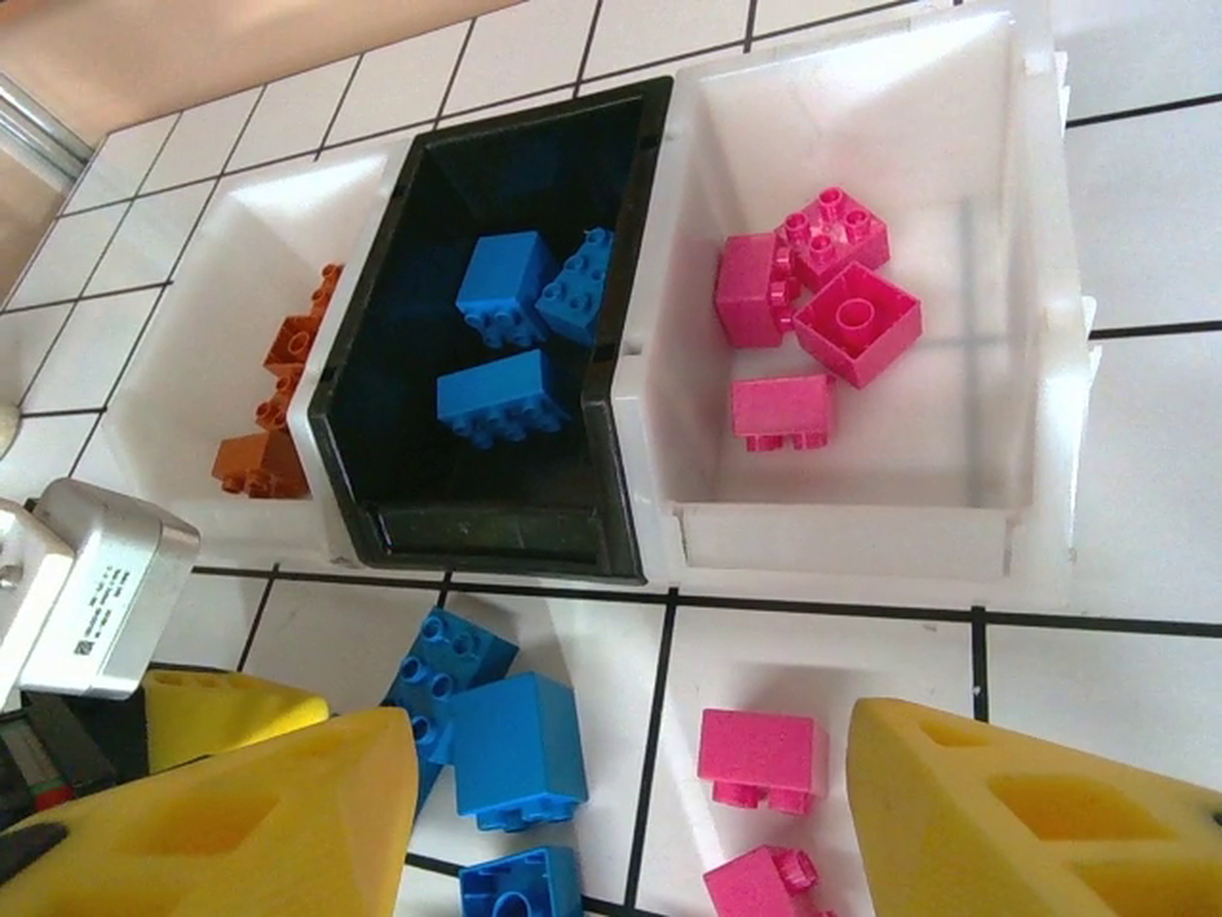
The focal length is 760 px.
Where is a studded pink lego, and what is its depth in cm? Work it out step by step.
Position in the image: (757, 285)
Edge pixels: (757, 235), (757, 346)
Size in pixels = 346 - 235 = 111 px
Actual size ≈ 4.2 cm
Depth = focal length * actual size / size in pixels = 760 * 4.2 / 111 = 28.8 cm
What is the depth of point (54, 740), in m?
0.19
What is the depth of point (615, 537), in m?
0.24
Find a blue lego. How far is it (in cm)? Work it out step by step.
Position in the image: (520, 768)
Edge pixels: (506, 679), (526, 827)
Size in pixels = sqrt((526 - 506)^2 + (827 - 679)^2) = 149 px
Actual size ≈ 4.5 cm
Depth = focal length * actual size / size in pixels = 760 * 4.5 / 149 = 23.0 cm
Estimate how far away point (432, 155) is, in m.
0.32
